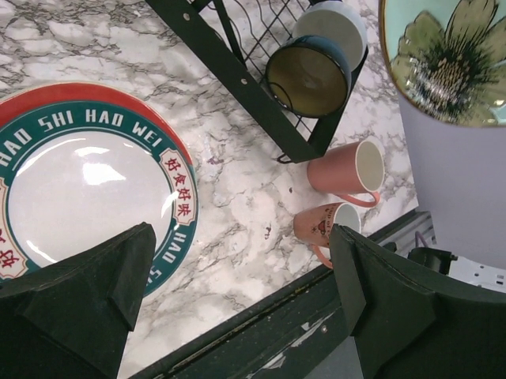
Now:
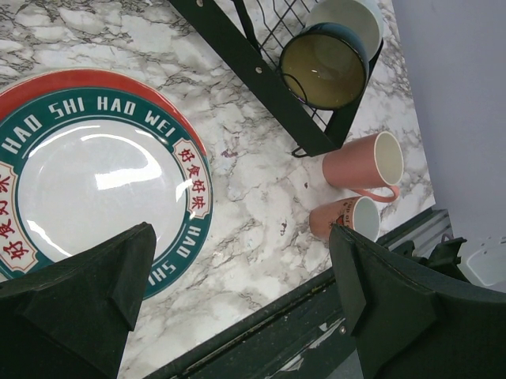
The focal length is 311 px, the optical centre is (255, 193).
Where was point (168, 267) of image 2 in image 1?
[154, 272]
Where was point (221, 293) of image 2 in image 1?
[206, 295]
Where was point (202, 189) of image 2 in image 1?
[188, 196]
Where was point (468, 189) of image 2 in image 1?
[449, 192]
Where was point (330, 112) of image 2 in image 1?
[315, 120]
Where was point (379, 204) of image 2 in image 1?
[361, 209]
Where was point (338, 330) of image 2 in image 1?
[320, 329]
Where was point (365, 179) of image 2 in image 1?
[348, 185]
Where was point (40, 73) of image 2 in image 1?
[30, 86]
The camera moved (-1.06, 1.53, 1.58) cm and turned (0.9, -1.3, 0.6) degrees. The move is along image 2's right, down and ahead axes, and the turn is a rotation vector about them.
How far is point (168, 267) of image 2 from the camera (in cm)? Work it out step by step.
Match in image 1: (154, 272)
Lens distortion: small
Corrected for the turn = (154, 272) rotated by (-0.9, 1.3, -0.6) degrees = (162, 278)
Shift in y = 278 - 267 = 11 px
Pixels from centre = 278 - 193 = 85 px
Depth = (focal length * move down - pixels from centre * move ahead) / shift = (311 * 1.53 - 85 * 1.58) / 11 = (475.83 - 134.3) / 11 = 341.53 / 11 = 31.0 cm
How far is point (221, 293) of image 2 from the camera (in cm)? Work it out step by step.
Match in image 1: (206, 295)
Lens distortion: small
Corrected for the turn = (206, 295) rotated by (-0.9, 1.3, -0.6) degrees = (214, 301)
Shift in y = 301 - 293 = 8 px, too small to triangulate
Depth by eye ≈ 37.7 cm
